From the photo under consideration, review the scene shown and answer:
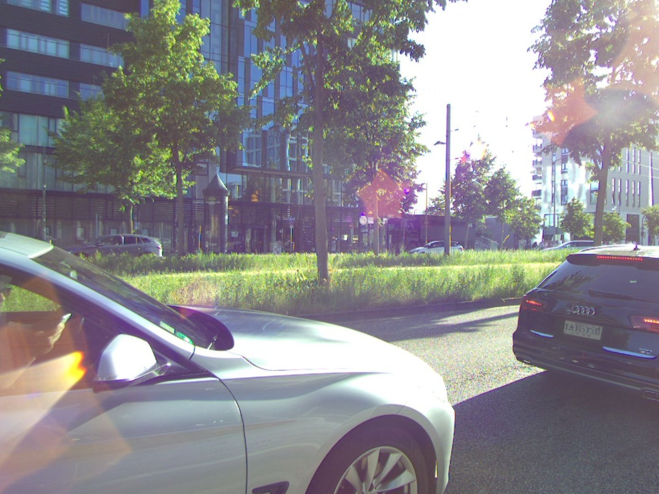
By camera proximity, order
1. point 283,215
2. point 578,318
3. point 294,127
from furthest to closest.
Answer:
point 283,215 > point 294,127 > point 578,318

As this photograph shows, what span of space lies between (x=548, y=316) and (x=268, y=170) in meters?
45.6

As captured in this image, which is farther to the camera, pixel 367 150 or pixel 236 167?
pixel 236 167

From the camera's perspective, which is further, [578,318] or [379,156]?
[379,156]

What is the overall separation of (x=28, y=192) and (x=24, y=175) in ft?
4.62

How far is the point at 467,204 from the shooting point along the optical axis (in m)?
43.3

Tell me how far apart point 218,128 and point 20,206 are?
27.0 meters

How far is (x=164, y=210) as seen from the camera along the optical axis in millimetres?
43157

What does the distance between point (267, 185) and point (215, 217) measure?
64.8 ft

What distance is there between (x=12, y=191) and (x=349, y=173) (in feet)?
97.7

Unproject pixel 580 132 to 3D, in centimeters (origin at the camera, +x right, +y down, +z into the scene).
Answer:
(711, -314, 1346)

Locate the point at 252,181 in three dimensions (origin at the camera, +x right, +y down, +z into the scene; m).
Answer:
(-8.77, -7.17, 52.92)

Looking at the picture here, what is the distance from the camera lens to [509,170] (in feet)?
93.5

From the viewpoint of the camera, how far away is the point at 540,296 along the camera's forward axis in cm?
476

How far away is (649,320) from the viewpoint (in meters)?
3.85

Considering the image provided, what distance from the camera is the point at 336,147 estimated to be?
21547mm

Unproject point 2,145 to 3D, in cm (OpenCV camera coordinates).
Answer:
(-1945, -582, 2702)

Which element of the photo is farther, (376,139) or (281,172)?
(281,172)

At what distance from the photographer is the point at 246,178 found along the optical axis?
56.6 m

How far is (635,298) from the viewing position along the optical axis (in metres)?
4.07

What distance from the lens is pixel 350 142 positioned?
22152 millimetres

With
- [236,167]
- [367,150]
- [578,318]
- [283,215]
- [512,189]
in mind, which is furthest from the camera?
[283,215]

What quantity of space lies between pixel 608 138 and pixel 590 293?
45.1 ft
